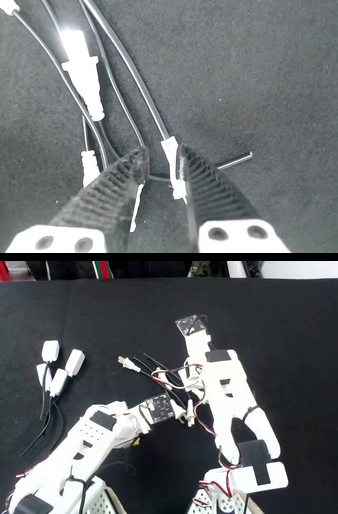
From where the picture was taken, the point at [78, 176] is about 16.5 cm away.
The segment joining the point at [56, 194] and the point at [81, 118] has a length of 5.8 cm.
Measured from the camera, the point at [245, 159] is 16.6 cm away.
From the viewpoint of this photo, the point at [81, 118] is 15.7 cm away.
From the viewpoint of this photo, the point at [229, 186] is 9.8 cm away.
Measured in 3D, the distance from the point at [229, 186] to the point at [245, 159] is 7.4 cm.
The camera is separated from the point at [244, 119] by 15.9 cm.
